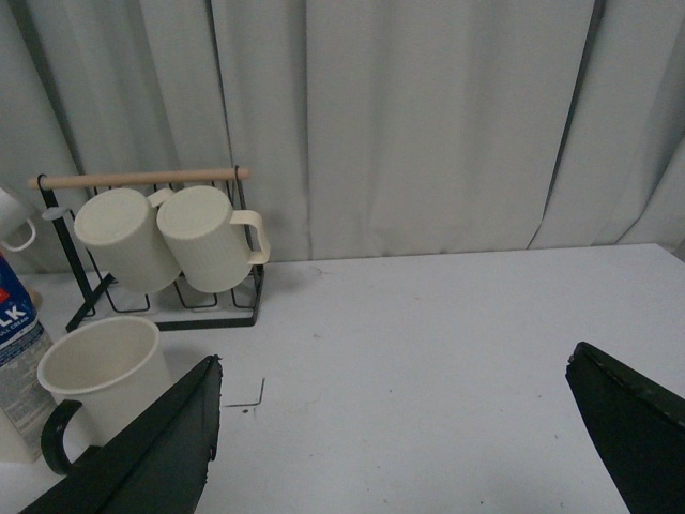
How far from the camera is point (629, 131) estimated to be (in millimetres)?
545

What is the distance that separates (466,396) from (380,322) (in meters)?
0.140

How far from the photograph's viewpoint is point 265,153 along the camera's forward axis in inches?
21.25

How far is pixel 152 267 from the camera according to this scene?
1.483ft

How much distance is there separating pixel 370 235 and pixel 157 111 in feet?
1.054

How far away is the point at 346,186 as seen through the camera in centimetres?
57.5

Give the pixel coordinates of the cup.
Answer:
[102, 376]

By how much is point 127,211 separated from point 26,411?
0.642ft

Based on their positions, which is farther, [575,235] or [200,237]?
[575,235]

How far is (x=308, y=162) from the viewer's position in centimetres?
55.0

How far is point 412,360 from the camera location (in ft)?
1.537

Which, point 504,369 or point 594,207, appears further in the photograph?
point 594,207

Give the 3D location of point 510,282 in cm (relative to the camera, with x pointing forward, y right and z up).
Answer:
(59.5, 23.4, -2.8)

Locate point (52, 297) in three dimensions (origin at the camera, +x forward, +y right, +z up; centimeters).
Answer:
(58.0, -39.9, -4.8)

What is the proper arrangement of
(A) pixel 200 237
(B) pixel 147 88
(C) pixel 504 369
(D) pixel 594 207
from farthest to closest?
(D) pixel 594 207 > (B) pixel 147 88 > (C) pixel 504 369 > (A) pixel 200 237

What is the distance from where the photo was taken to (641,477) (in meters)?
0.079

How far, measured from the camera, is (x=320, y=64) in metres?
0.481

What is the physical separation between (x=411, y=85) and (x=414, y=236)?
0.217m
